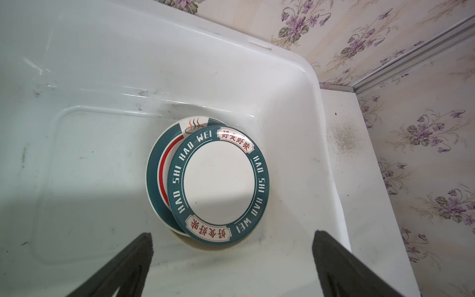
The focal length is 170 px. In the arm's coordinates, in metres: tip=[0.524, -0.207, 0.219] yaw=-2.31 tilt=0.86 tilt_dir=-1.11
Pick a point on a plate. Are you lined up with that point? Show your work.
Plate: at (218, 177)
Spot straight below the gripper: (188, 218)
Offset right in the image ~ 0.048 m
Offset up in the image ~ 0.061 m
Image right, in the arm's axes = (cos(yaw), sin(yaw)) = (cos(-2.31), sin(-2.31)) = (-0.674, -0.739)
Image up, in the arm's axes = (-sin(yaw), cos(yaw)) = (0.739, -0.674)
Move = offset right * image right + offset up * image up = 0.048 * (-0.674, -0.739) + 0.061 * (0.739, -0.674) = (0.013, -0.077) m
New position = tip + move = (0.524, -0.207) + (0.013, -0.077) = (0.537, -0.284) m
Distance to move = sqrt(0.013**2 + (-0.077)**2) = 0.078 m
Lined up (within 0.02 m)? 0.078 >= 0.02, so no
